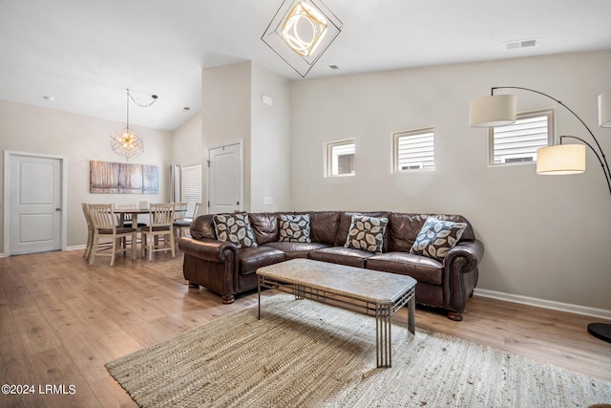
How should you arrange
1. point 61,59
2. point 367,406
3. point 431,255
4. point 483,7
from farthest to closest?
point 61,59 → point 431,255 → point 483,7 → point 367,406

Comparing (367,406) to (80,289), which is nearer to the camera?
(367,406)

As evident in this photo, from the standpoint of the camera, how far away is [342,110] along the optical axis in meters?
4.42

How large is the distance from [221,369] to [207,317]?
91cm

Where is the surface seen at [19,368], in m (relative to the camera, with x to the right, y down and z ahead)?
(-1.87, 1.07, 1.79)

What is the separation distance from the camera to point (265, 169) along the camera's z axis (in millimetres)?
4570

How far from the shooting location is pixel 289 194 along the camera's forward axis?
198 inches

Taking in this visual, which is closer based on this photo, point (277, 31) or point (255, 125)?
point (277, 31)

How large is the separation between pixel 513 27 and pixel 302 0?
1994mm

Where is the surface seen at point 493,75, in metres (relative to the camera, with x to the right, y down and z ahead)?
(2.20, -1.51, 3.20)

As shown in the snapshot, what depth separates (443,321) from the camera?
2.53m

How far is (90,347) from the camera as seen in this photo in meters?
2.06

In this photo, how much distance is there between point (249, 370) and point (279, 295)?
1412mm

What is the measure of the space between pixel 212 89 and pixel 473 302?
499cm

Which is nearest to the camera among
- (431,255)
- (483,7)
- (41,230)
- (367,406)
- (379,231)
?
(367,406)

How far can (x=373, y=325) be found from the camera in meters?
2.41

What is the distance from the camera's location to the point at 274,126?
4719 mm

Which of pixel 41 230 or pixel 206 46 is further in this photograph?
pixel 41 230

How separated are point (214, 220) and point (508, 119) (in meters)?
3.19

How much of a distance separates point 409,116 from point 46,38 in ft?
17.0

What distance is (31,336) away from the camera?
2201 mm

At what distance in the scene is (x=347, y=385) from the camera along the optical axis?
5.38 ft

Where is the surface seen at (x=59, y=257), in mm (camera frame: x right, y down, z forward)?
(-4668, 1015, 5184)
